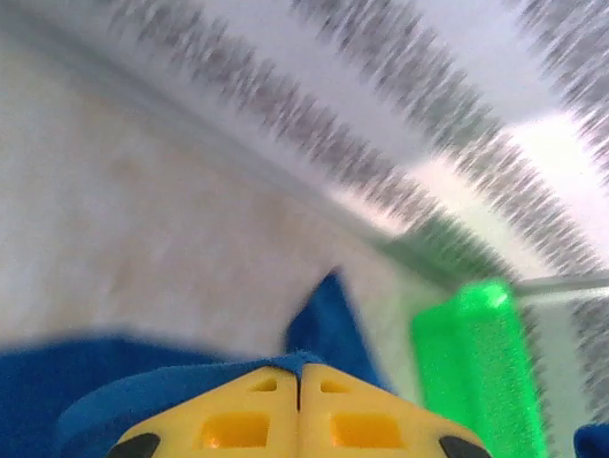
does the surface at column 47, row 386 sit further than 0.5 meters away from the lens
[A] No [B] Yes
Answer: [A] No
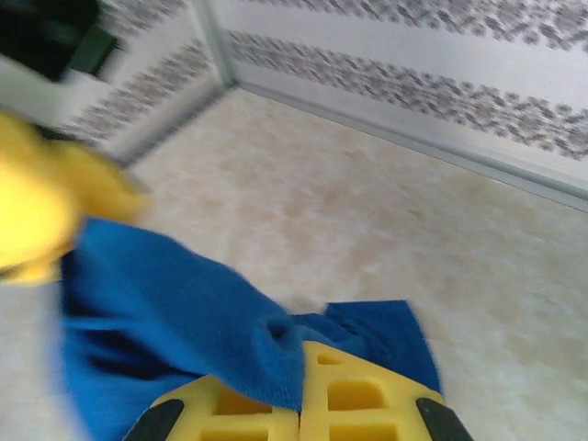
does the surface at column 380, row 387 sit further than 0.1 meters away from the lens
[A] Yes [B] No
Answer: [B] No
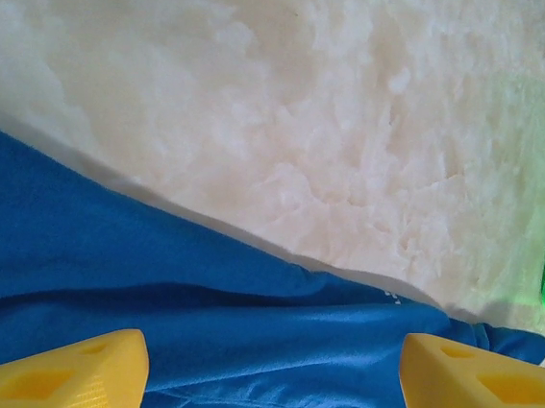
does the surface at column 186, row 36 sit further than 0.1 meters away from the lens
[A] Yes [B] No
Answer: [A] Yes
